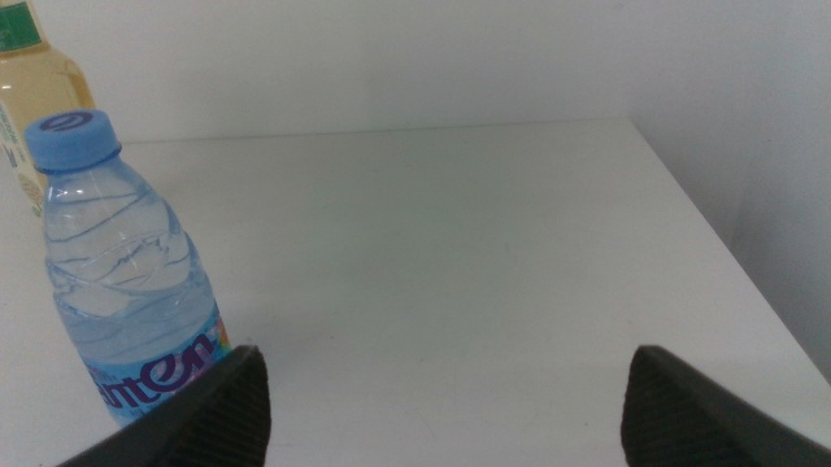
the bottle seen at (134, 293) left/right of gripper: left
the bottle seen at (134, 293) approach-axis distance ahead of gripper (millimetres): 125
